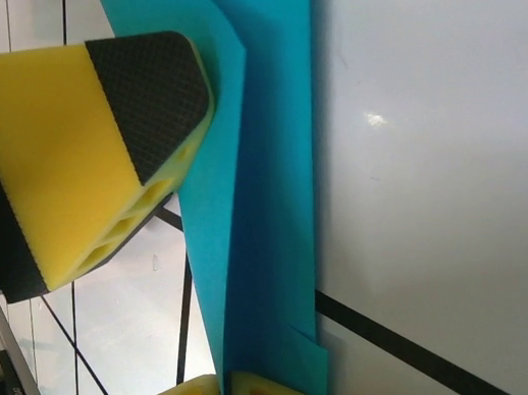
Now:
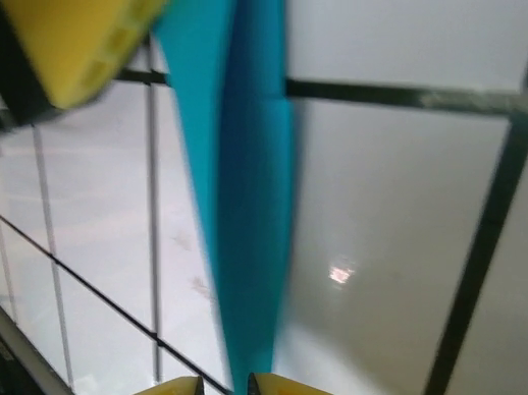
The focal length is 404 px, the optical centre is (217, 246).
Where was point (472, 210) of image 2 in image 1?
out of view
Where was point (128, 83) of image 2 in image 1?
[164, 223]
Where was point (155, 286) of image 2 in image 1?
out of view
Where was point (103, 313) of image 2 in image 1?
out of view
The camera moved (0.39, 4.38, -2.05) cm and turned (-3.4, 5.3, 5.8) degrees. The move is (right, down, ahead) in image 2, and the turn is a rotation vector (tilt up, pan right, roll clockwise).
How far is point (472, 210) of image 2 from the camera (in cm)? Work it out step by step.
In image 1: out of view, so can't triangulate
Depth by eye ≈ 7.1 cm
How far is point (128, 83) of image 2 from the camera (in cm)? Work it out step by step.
In image 1: (164, 223)
Lens distortion: small
With the camera's turn undone = (164, 223) rotated by (3.4, -5.3, -5.8) degrees = (122, 206)
Shift in y = 206 − 83 = 123 px
Pixels from centre = 206 − 246 = -40 px
Depth = (focal length × move down − pixels from centre × move ahead) / shift = (404 × 4.38 − (-40) × (-2.05)) / 123 = (1769.52 − 82) / 123 = 1687.52 / 123 = 13.7 cm
